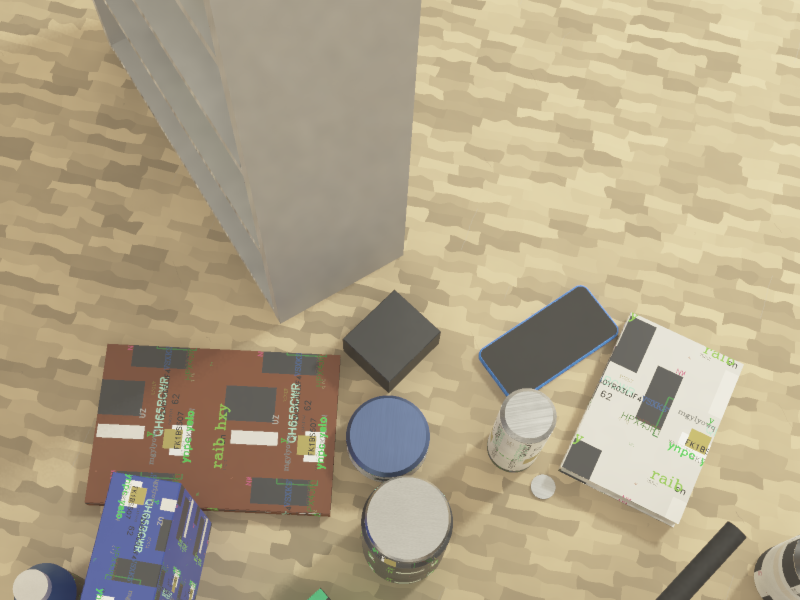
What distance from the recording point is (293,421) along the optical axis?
115.8 cm

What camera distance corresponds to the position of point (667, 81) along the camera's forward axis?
1330mm

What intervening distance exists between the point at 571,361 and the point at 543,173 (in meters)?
0.228

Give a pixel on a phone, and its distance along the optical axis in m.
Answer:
(549,342), 1.201 m

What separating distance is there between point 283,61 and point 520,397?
42.0cm

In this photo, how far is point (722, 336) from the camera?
1217 mm

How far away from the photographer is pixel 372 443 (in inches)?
44.46

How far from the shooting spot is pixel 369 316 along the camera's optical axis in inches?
46.13

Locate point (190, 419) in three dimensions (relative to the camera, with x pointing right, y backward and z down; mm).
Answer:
(-216, -1156, 123)

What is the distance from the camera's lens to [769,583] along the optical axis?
108.1 centimetres

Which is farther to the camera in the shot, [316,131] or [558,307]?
[558,307]

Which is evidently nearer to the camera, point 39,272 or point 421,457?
point 421,457

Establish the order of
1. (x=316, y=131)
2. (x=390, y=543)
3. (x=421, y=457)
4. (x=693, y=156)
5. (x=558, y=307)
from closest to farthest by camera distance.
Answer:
(x=316, y=131), (x=390, y=543), (x=421, y=457), (x=558, y=307), (x=693, y=156)

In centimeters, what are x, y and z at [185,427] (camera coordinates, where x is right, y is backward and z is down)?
(-22.0, -115.3, 13.1)

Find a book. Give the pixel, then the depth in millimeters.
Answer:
(220, 426), 1154 millimeters

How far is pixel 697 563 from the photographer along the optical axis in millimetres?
1016

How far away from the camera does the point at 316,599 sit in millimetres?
1036

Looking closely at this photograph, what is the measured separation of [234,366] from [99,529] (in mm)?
287

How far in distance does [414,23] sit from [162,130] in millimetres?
540
